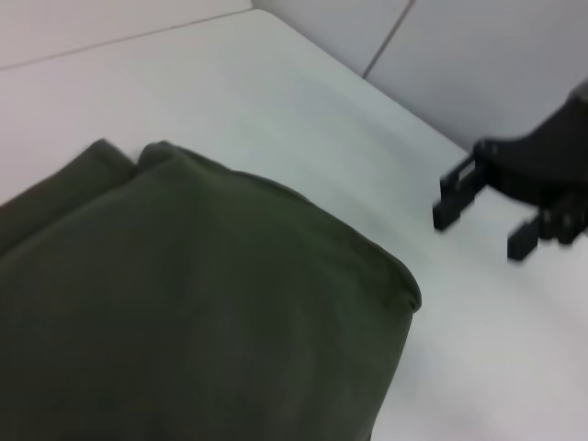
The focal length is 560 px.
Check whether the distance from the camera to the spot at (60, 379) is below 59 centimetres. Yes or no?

Yes.

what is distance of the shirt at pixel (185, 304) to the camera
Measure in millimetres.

The depth is 294 millimetres.

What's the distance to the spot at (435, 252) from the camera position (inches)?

It's 21.1 inches away.

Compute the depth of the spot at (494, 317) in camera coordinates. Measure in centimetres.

About 50.1 centimetres from the camera.

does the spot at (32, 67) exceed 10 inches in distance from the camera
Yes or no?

Yes.

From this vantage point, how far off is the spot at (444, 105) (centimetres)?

Its depth is about 76.4 centimetres.

